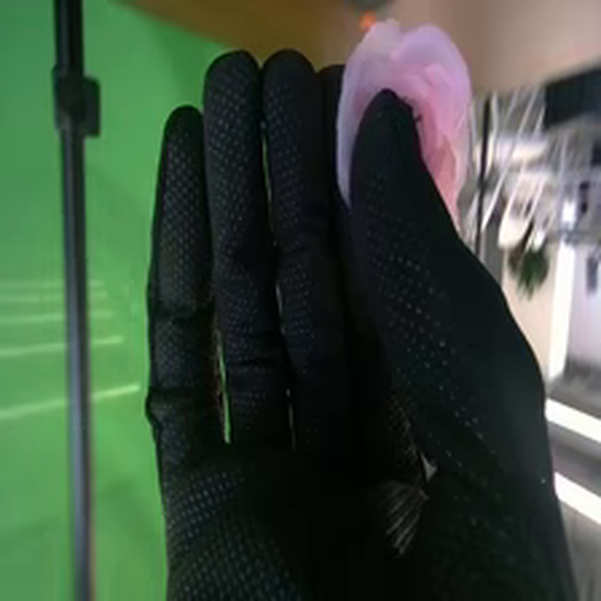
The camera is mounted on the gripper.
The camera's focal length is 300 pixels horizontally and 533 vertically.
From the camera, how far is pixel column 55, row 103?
27.6 centimetres
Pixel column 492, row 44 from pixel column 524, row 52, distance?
4.1 centimetres
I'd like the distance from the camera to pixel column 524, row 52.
32.2 centimetres
